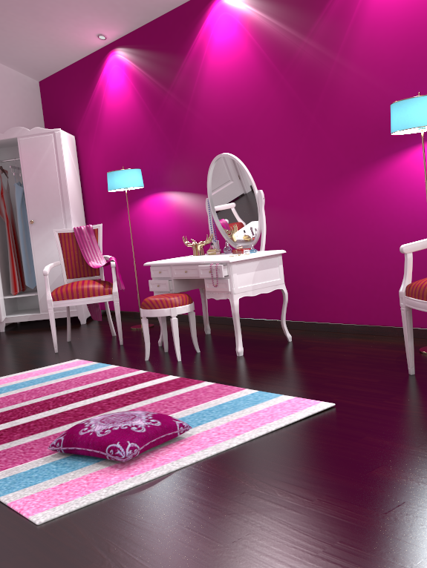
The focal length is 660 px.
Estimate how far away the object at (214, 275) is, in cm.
395.5
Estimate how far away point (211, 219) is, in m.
4.653
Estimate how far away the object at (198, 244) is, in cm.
467.5
